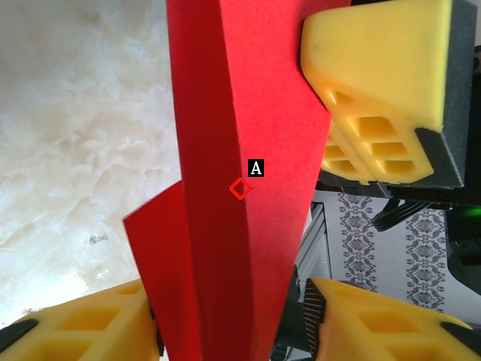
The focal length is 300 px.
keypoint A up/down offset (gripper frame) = 4.5cm up.
